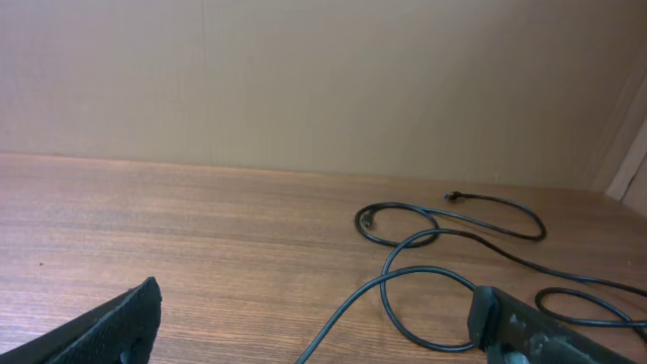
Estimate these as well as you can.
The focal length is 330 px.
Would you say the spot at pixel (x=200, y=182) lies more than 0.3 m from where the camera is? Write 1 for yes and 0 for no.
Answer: 1
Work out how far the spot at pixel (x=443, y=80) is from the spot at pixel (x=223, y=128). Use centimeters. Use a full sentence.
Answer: The direct distance between the spot at pixel (x=443, y=80) and the spot at pixel (x=223, y=128) works out to 40.3 cm.
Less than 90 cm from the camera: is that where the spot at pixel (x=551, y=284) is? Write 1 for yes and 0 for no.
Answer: 1
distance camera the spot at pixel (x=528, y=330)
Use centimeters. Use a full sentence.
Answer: The camera is separated from the spot at pixel (x=528, y=330) by 7.3 cm.
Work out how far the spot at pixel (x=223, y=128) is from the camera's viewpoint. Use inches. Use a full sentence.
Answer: The spot at pixel (x=223, y=128) has a depth from the camera of 24.3 in.
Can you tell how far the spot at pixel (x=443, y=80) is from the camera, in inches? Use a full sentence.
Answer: The camera is separated from the spot at pixel (x=443, y=80) by 22.1 in.
